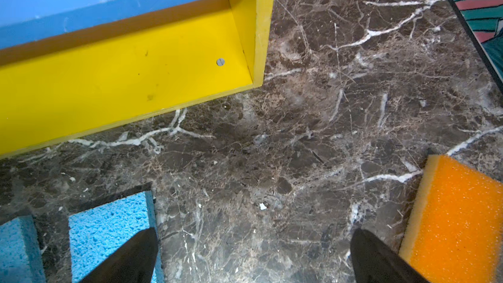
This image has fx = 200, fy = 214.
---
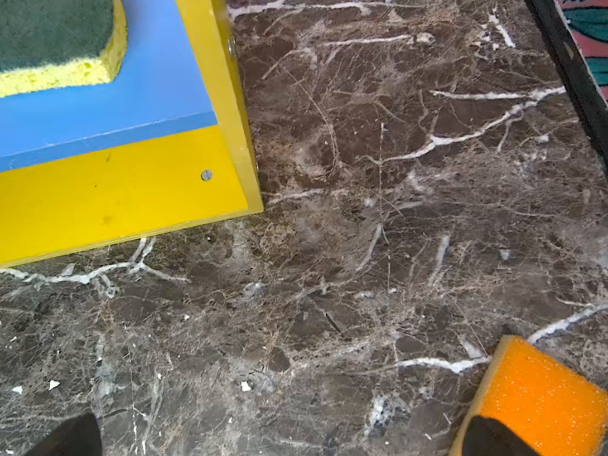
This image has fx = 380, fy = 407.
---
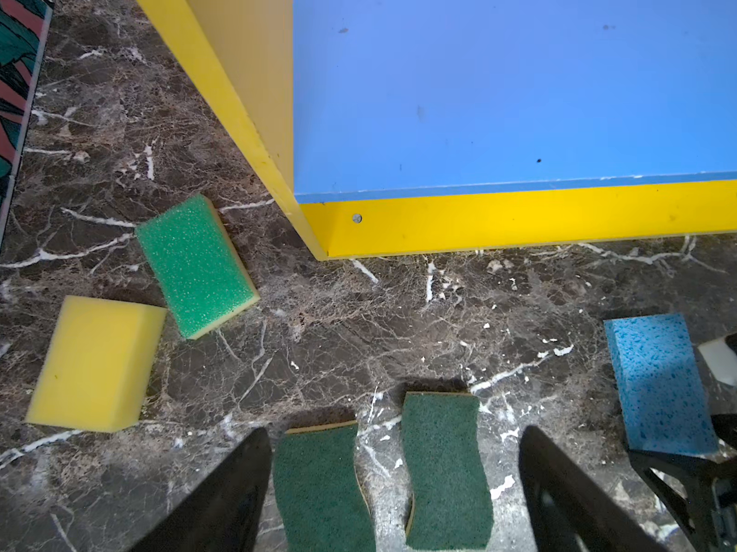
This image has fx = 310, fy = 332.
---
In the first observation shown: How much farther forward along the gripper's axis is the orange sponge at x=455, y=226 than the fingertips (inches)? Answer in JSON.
{"result_in": 2.7}
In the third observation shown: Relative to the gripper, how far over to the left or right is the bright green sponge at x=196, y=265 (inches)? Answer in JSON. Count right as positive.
{"right_in": -7.1}
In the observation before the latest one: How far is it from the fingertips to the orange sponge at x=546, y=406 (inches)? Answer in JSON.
{"result_in": 9.6}
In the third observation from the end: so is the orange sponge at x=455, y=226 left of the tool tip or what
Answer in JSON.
{"result": false}
